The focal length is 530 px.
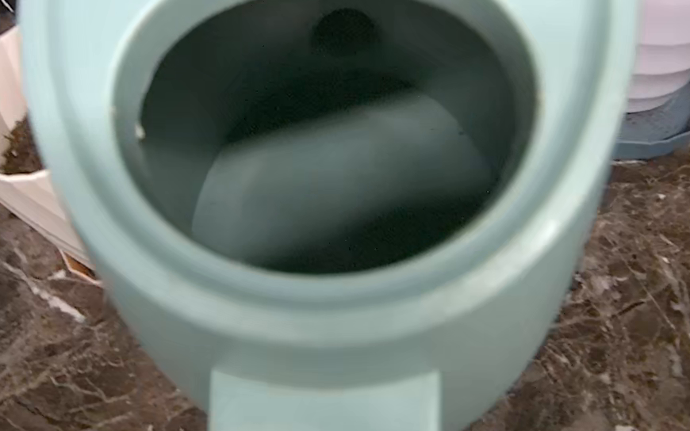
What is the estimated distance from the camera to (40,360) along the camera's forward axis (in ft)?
1.082

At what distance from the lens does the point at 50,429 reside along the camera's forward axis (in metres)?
0.308

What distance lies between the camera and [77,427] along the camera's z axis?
1.004 ft

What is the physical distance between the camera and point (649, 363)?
297 mm

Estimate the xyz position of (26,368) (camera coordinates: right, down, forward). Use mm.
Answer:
(-191, 84, 327)

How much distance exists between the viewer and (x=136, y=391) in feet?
1.029

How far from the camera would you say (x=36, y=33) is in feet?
0.211

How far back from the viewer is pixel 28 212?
26.4cm

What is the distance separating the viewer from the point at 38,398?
317 millimetres

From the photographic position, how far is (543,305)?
0.238ft

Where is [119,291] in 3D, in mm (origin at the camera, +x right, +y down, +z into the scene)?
(-28, 8, 66)

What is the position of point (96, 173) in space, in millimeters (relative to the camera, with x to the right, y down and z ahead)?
(-30, -5, 64)
